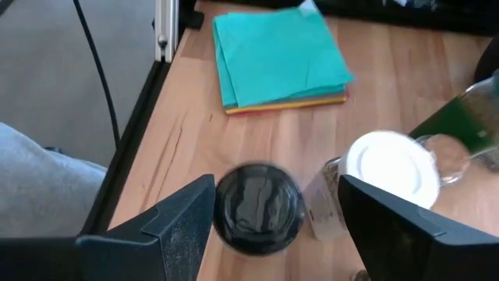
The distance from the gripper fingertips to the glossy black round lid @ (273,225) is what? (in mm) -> 18
